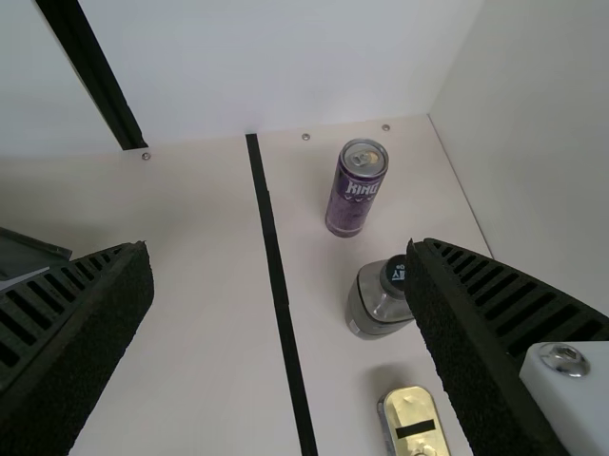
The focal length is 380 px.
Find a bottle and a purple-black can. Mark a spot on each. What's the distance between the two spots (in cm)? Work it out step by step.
Bottle: at (377, 306), depth ≈ 36.5 cm
Purple-black can: at (363, 165), depth ≈ 41.3 cm
Offset in the image plane ≈ 14.5 cm
Depth offset = 41.3 − 36.5 = 4.8 cm
Distance = √(offset in the image plane² + depth offset²) = √(14.5² + 4.8²) = 15.3 cm
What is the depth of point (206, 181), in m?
0.569
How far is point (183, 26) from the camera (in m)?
0.432
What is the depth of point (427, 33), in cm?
50.8
